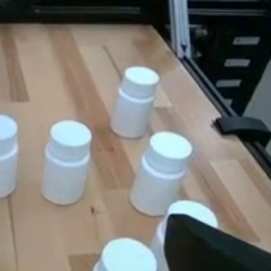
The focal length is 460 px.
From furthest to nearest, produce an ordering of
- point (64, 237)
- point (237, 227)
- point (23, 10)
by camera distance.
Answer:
point (23, 10)
point (237, 227)
point (64, 237)

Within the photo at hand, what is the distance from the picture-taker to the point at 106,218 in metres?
0.419

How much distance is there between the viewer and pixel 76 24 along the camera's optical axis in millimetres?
749

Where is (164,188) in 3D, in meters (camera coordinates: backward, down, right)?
(-0.418, 0.047, 0.023)

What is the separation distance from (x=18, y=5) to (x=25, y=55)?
12.3 cm

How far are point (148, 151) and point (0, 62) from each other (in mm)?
297

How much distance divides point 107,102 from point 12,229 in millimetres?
242

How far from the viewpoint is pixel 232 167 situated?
522mm

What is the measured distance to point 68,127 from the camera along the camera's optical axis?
0.399m

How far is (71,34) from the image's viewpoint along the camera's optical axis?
2.349 ft

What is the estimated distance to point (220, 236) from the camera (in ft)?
0.319

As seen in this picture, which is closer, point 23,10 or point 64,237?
point 64,237

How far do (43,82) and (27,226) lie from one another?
24.9 cm

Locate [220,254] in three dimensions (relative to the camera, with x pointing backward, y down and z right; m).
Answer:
(-0.088, 0.022, 0.015)

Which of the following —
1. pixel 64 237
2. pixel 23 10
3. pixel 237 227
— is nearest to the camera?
pixel 64 237

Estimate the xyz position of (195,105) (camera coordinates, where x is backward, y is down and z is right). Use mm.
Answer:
(-612, -38, 71)

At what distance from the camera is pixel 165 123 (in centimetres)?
56.5

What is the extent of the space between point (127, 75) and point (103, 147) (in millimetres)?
80

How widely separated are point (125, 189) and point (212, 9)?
0.492m

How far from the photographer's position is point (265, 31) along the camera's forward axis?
2.893ft

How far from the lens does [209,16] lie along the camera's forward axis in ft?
2.731

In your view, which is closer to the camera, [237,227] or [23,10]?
[237,227]
